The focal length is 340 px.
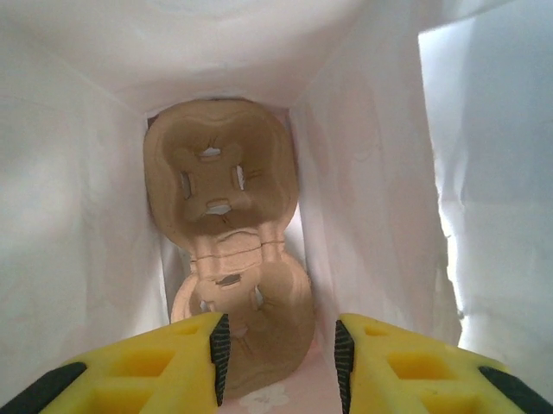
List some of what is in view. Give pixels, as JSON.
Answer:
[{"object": "moulded two-cup pulp carrier", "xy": [221, 186]}, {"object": "white paper bag", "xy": [78, 215]}]

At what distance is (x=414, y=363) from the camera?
2.72 inches

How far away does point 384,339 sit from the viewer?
0.07 metres

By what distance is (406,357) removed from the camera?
0.07 meters

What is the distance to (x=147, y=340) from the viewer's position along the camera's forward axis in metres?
0.07

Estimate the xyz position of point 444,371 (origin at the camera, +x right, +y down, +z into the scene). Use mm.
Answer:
(32, 31, 63)

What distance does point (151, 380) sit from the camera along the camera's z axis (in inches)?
2.30

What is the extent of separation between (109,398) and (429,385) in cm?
5.5

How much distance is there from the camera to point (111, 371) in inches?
2.42

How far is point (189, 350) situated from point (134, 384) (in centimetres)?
1.3

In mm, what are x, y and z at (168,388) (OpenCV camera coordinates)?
(-18, 31, 56)

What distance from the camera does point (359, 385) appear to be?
0.221 ft

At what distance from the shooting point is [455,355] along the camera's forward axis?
0.215 ft
